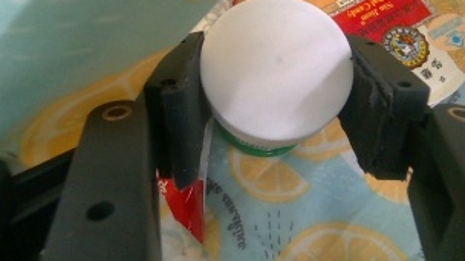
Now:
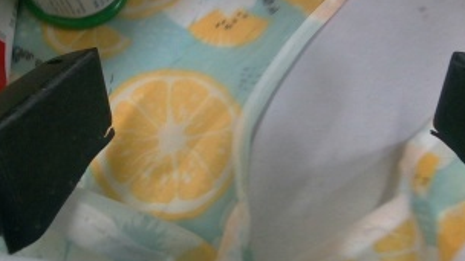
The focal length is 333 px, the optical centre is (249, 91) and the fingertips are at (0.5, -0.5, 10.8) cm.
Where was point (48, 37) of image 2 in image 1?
[233, 168]
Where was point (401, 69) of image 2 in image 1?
out of view
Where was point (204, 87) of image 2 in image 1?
[382, 250]
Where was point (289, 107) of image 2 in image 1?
out of view
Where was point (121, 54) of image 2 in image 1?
[301, 199]
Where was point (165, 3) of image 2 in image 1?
[343, 146]
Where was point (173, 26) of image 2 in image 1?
[350, 173]
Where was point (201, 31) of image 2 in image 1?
[376, 181]
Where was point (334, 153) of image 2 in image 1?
out of view
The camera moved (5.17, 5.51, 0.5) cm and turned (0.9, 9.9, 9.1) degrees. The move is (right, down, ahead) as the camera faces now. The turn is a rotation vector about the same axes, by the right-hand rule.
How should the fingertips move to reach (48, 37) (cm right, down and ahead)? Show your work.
Match in image 1: (233, 168)
Lens distortion: small
With the camera's turn undone = (233, 168) rotated by (-0.9, -9.9, -9.1) degrees = (188, 181)
Parallax in y = 181 − 37 = 144 px
Pixels from centre = 181 − 91 = 90 px
Depth = (focal length × move down − pixels from centre × move ahead) / parallax = (333 × 5.51 − 90 × 0.5) / 144 = (1834.83 − 45) / 144 = 1789.83 / 144 = 12.4 cm
Right of the camera = (x − centre x) × depth / focal length = (48 − 249) × 12.4 / 333 = -7.5 cm
Down from the camera = (y − centre y) × depth / focal length = (37 − 91) × 12.4 / 333 = -2.0 cm
Offset = (right, down, depth) − fingertips = (-7.5, -2.0, 12.4) − (0.5, -0.5, 10.8) = (-8.0, -1.5, 1.6) cm
Between the fingers? no
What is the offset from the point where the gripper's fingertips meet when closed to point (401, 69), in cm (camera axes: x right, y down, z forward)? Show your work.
Match in image 1: out of view, so can't triangulate
Estimated depth ≈ 14.2 cm
Right of the camera = (x − centre x) × depth / focal length = (401 − 249) × 14.2 / 333 = 6.5 cm
Down from the camera = (y − centre y) × depth / focal length = (69 − 91) × 14.2 / 333 = -0.9 cm
Offset = (right, down, depth) − fingertips = (6.5, -0.9, 14.2) − (0.5, -0.5, 10.8) = (6.0, -0.4, 3.4) cm
Between the fingers? no
